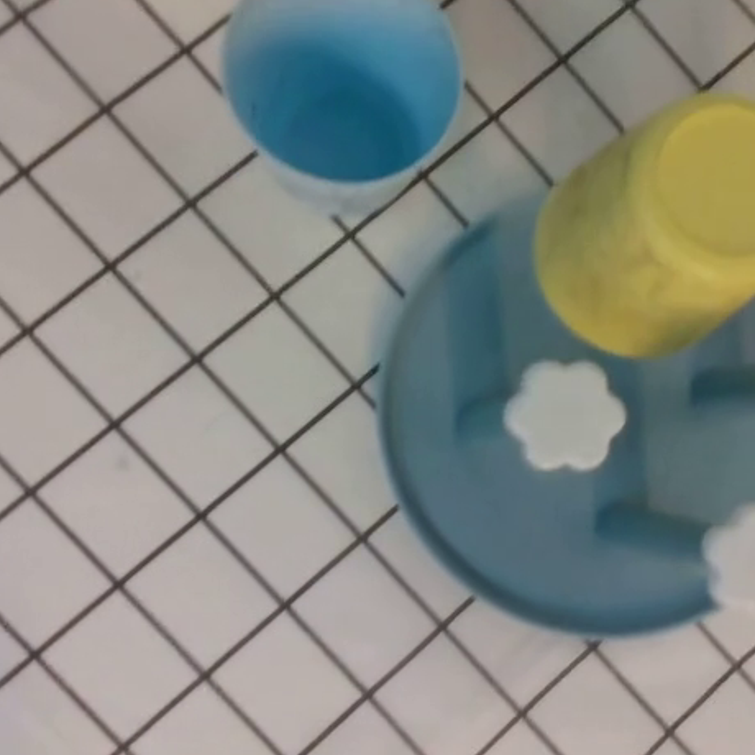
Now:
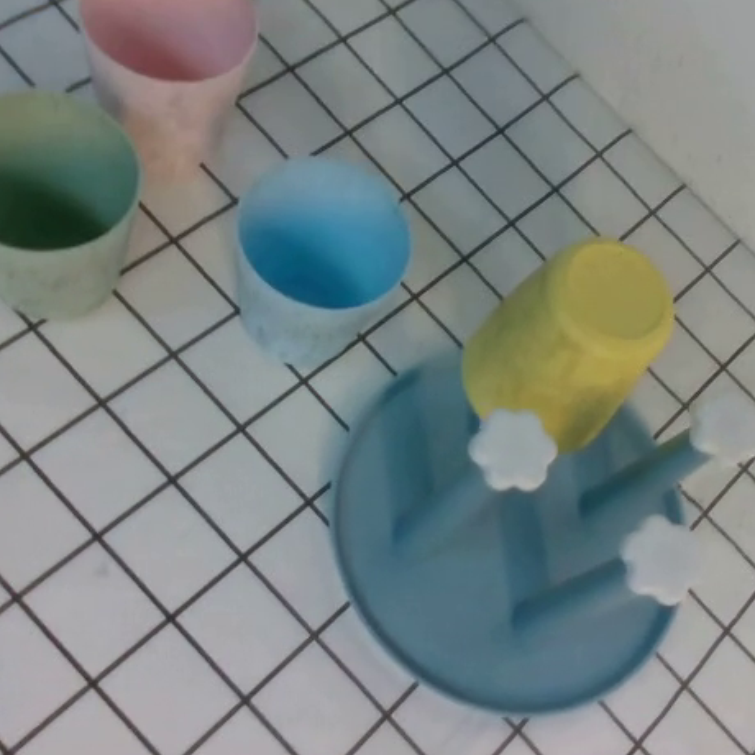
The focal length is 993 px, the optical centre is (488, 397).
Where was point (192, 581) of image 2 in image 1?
[224, 476]
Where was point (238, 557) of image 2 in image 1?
[275, 449]
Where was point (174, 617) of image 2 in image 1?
[205, 515]
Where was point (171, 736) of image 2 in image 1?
[204, 641]
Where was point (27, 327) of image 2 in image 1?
[17, 172]
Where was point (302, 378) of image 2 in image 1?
[349, 231]
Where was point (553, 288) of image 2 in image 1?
[640, 178]
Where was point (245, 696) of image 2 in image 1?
[284, 602]
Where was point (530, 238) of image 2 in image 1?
[656, 25]
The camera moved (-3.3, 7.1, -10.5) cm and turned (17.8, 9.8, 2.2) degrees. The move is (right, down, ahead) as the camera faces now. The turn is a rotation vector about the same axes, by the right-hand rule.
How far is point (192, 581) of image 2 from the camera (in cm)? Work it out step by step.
Match in image 1: (224, 476)
Lens distortion: small
With the camera's turn undone = (224, 476) rotated by (-17.8, -9.8, -2.2) degrees = (9, 839)
Disparity in y = 839 - 581 = 258 px
Pixels from centre = 839 - 397 = 442 px
Depth = (focal length · move down - pixels from centre · move ahead) / disparity = (993 · 7.1 - 442 · (-10.5)) / 258 = (7050.3 - (-4641)) / 258 = 11691.3 / 258 = 45.3 cm
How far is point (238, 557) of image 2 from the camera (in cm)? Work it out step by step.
Match in image 1: (275, 449)
Lens distortion: small
With the camera's turn undone = (275, 449) rotated by (-17.8, -9.8, -2.2) degrees = (73, 801)
Disparity in y = 801 - 557 = 244 px
Pixels from centre = 801 - 397 = 404 px
Depth = (focal length · move down - pixels from centre · move ahead) / disparity = (993 · 7.1 - 404 · (-10.5)) / 244 = (7050.3 - (-4242)) / 244 = 11292.3 / 244 = 46.3 cm
